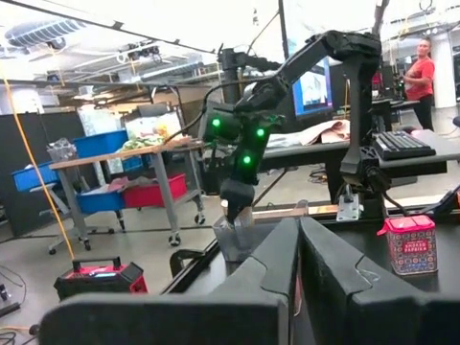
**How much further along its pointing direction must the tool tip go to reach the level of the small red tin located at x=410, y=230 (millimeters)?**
326 mm.

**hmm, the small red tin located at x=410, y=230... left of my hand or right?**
Right.

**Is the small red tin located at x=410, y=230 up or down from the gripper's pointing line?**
Down.

